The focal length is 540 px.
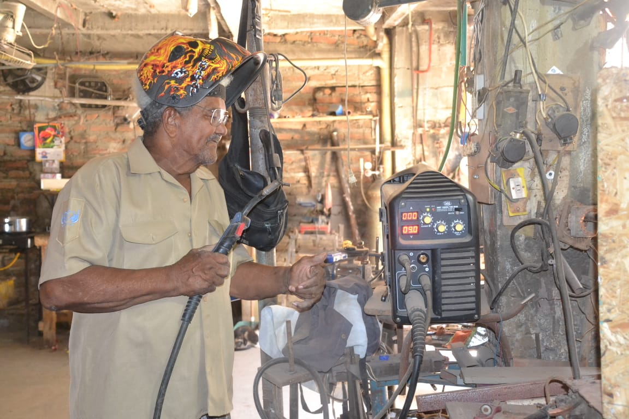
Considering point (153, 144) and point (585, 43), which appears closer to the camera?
point (153, 144)

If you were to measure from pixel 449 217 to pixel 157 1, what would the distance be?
450 cm

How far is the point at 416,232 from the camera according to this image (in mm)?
1628

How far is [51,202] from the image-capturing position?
606 cm

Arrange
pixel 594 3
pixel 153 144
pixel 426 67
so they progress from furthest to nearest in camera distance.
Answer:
pixel 426 67 > pixel 594 3 > pixel 153 144

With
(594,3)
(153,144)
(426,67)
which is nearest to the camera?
(153,144)

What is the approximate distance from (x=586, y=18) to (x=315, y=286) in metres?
1.45

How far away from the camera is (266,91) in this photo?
2396mm

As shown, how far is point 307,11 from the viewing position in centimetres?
544

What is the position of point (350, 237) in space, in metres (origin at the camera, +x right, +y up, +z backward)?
(0.41, -0.31, -6.07)

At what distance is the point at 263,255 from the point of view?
2732mm

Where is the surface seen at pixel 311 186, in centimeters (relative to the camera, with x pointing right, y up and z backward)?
(-3, 26, -614)

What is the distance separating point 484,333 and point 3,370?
4.46 m

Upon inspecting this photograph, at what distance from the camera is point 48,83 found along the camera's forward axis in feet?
19.8

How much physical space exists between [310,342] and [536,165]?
3.80ft

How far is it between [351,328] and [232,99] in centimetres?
104

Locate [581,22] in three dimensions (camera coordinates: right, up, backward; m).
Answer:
(1.02, 0.71, -2.08)

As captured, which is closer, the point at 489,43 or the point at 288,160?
the point at 489,43

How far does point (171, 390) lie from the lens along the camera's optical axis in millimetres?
1545

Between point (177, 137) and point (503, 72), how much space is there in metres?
1.28

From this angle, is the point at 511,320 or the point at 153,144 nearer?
the point at 153,144

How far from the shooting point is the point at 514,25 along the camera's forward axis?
6.79 feet

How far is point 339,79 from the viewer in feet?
19.8
